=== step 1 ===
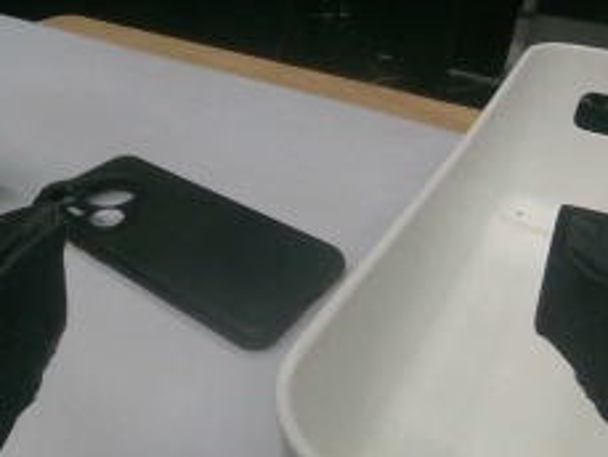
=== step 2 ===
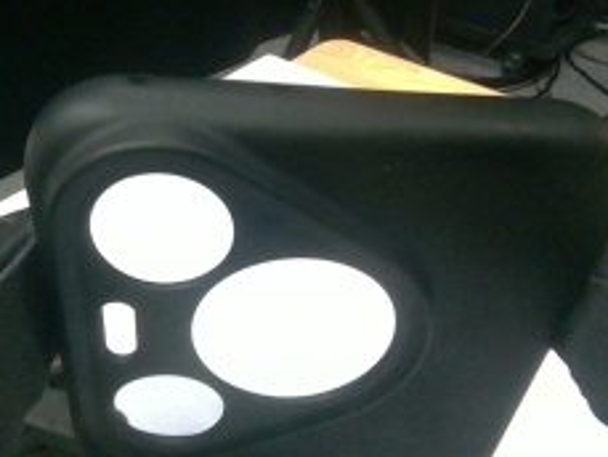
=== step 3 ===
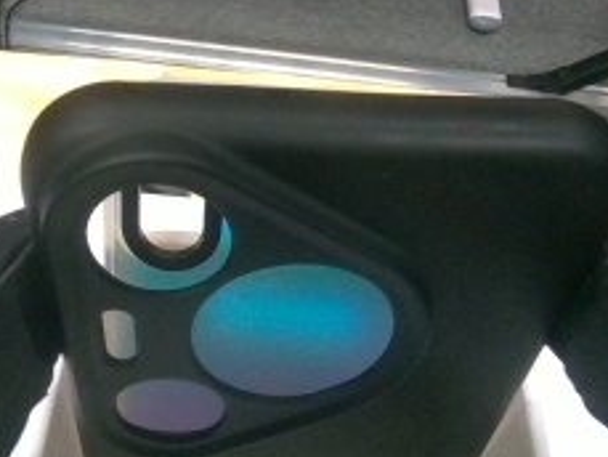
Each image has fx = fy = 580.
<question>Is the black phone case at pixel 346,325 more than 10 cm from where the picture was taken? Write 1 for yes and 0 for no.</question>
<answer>0</answer>
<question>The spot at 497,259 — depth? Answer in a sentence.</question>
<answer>The distance between the lens and the spot at 497,259 is 8.0 cm.</answer>
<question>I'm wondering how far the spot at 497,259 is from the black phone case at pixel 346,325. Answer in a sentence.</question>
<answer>Measured point to point, the black phone case at pixel 346,325 and the spot at 497,259 are 2.2 cm apart.</answer>
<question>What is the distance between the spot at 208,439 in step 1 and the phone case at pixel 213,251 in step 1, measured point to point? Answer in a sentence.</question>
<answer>distance from the spot at 208,439 in step 1 to the phone case at pixel 213,251 in step 1 is roughly 9.9 cm</answer>
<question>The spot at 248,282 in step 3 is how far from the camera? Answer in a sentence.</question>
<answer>In camera coordinates, the spot at 248,282 in step 3 has a depth of 7.7 cm.</answer>
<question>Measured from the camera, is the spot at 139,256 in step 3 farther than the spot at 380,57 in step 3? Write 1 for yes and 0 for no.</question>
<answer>0</answer>
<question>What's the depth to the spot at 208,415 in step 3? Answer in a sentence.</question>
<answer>The photo places the spot at 208,415 in step 3 at a depth of 8.9 cm.</answer>
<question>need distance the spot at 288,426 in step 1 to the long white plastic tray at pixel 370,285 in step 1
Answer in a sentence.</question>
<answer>The distance from the spot at 288,426 in step 1 to the long white plastic tray at pixel 370,285 in step 1 is 5.2 cm.</answer>
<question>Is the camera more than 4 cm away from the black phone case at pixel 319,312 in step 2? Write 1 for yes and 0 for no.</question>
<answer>1</answer>
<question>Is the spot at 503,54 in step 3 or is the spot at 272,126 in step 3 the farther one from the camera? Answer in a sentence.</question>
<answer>For the spot at 503,54 in step 3 versus the spot at 272,126 in step 3, the deeper object is the spot at 503,54 in step 3.</answer>
